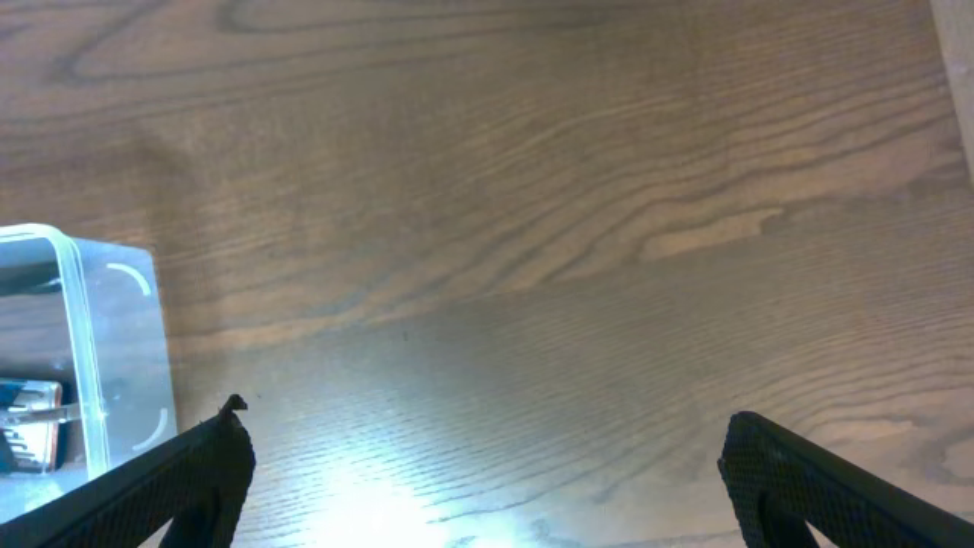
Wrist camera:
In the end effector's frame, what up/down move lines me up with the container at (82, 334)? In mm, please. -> Down 82 mm
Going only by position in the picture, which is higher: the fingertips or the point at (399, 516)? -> The fingertips
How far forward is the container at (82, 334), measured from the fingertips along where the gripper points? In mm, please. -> About 174 mm
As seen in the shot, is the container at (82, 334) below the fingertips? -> No
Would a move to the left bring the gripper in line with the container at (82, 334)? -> Yes
